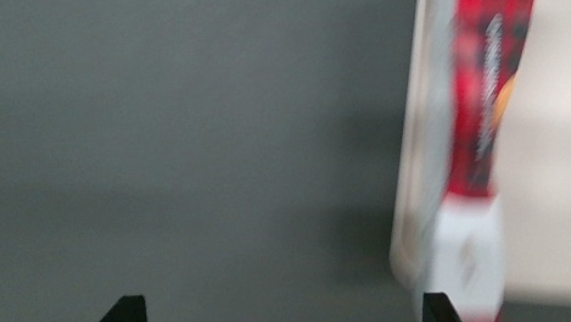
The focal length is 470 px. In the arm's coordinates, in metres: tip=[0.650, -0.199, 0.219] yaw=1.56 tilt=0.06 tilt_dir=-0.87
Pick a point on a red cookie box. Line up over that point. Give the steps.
Red cookie box: at (482, 127)
Where the gripper would land: (310, 159)
Gap right in the image ~ 0.108 m
Gap up in the image ~ 0.036 m
Image right, in the arm's axes = (cos(yaw), sin(yaw)) = (cos(1.56), sin(1.56)) = (0.011, 1.000)
Image up, in the arm's axes = (-sin(yaw), cos(yaw)) = (-1.000, 0.011)
Move = gap right * image right + gap up * image up = 0.108 * (0.011, 1.000) + 0.036 * (-1.000, 0.011) = (-0.035, 0.108) m
Target = tip + move = (0.650, -0.199) + (-0.035, 0.108) = (0.615, -0.091) m
Length of the move = sqrt((-0.035)**2 + 0.108**2) = 0.114 m
Already lined up (within 0.02 m)? 0.114 >= 0.02, so no
